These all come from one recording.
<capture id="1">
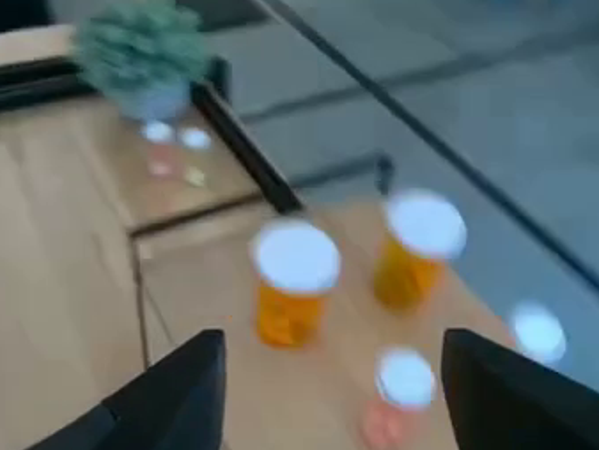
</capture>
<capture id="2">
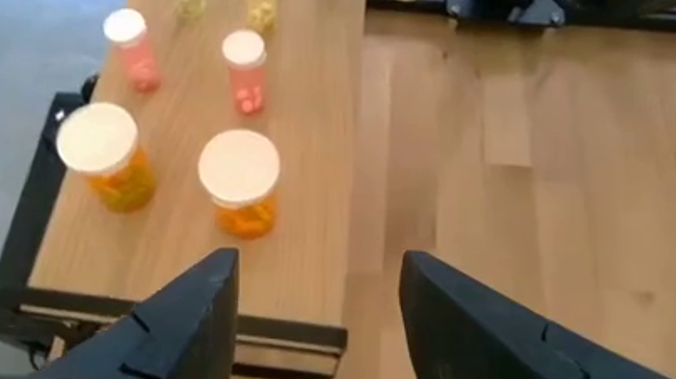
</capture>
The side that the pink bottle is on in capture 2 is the left.
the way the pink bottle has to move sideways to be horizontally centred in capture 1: left.
